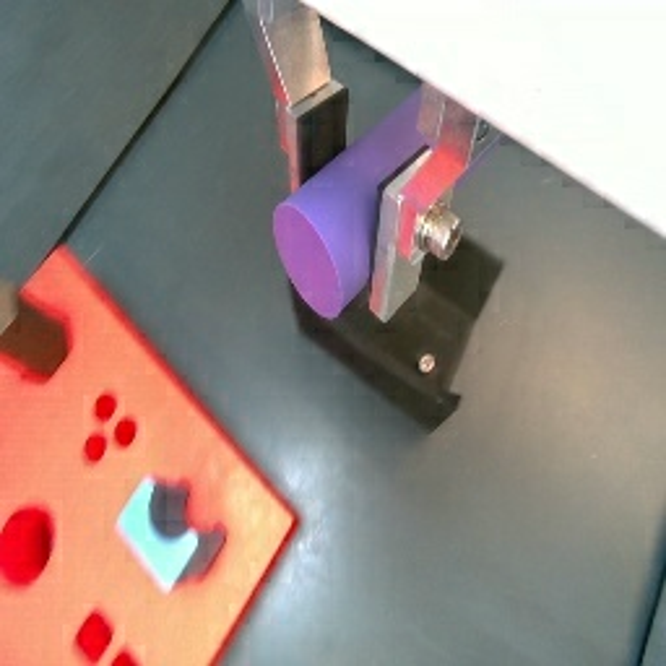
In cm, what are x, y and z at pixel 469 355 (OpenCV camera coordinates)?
(11.4, 1.1, 32.1)

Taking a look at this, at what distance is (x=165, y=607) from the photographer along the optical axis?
0.778 ft

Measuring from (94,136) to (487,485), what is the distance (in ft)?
1.272

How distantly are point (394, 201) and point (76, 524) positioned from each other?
0.248m

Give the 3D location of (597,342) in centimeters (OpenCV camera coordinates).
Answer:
(21.6, 0.4, 32.0)

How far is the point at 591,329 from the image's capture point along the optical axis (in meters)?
0.323

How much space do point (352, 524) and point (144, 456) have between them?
5.75 inches

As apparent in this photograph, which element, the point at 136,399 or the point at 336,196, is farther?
the point at 136,399

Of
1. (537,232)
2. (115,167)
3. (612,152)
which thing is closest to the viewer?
(612,152)

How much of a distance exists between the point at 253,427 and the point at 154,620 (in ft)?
0.373

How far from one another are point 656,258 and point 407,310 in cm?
21.4

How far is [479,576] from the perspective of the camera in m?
0.282

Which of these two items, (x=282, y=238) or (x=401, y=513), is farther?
(x=401, y=513)

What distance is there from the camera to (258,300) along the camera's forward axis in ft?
1.104

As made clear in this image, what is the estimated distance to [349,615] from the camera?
0.278 m

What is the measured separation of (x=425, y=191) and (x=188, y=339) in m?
0.259

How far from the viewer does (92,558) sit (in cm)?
24.5

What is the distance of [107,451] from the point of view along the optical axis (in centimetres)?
26.0

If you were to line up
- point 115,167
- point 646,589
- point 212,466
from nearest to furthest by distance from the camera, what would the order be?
point 212,466 < point 646,589 < point 115,167

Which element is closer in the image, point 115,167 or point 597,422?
point 597,422

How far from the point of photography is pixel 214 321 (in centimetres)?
33.3

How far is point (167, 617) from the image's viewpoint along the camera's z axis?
23.6 cm

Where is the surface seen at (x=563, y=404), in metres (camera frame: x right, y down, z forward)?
(0.182, 0.039, 0.309)
